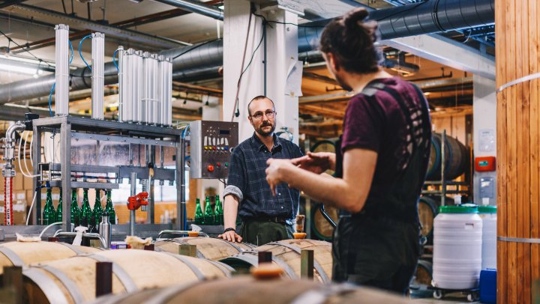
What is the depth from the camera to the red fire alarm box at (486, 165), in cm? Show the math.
Edges: (474, 164), (496, 164)
True size parallel to the image plane ≈ 34.4 cm
Apparent size = 496 - 474 = 22 px
Focal length ≈ 700 px
Distance from the camera = focal length · true size / apparent size = 700 · 34.4 / 22 = 1094.5 cm
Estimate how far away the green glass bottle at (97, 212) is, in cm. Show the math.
Edges: (100, 189), (94, 228)
True size parallel to the image plane ≈ 34.6 cm
Apparent size = √((100 - 94)² + (228 - 189)²) = 39 px
Distance from the camera = focal length · true size / apparent size = 700 · 34.6 / 39 = 621.0 cm
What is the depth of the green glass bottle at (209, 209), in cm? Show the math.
Edges: (208, 196), (209, 225)
True size parallel to the image plane ≈ 29.6 cm
Apparent size = √((209 - 208)² + (225 - 196)²) = 29 px
Distance from the camera = focal length · true size / apparent size = 700 · 29.6 / 29 = 714.5 cm
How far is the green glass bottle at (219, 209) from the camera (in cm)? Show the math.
Edges: (218, 194), (219, 224)
True size parallel to the image plane ≈ 31.3 cm
Apparent size = √((219 - 218)² + (224 - 194)²) = 30 px
Distance from the camera = focal length · true size / apparent size = 700 · 31.3 / 30 = 730.3 cm
